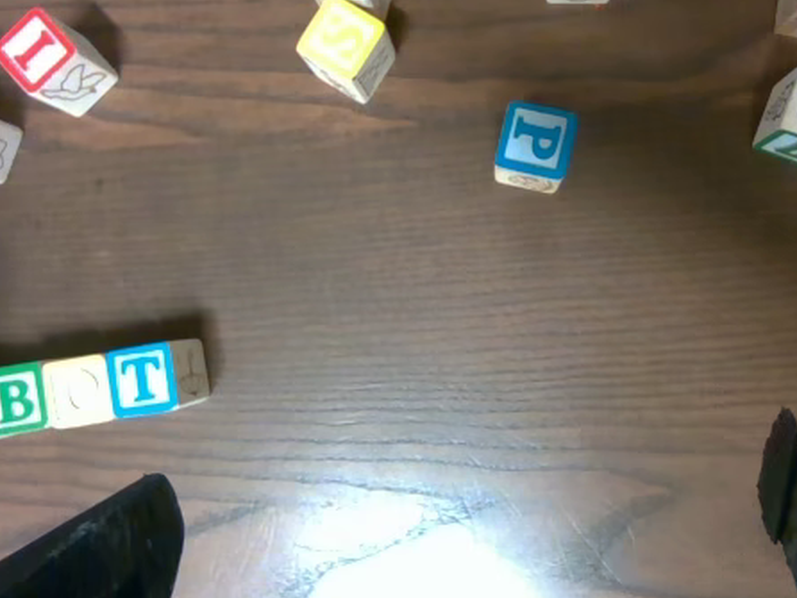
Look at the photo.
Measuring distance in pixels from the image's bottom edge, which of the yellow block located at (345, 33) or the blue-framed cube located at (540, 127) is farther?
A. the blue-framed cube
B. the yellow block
B

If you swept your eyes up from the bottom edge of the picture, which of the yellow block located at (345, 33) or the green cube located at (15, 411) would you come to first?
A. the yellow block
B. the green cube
B

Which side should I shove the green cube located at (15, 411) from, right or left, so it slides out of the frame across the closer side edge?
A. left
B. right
B

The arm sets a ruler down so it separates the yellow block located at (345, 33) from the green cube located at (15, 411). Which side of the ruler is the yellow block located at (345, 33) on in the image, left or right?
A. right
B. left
A

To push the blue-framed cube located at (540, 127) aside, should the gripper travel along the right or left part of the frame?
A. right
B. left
A

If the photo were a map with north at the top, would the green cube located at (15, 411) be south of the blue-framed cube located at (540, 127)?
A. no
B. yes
B

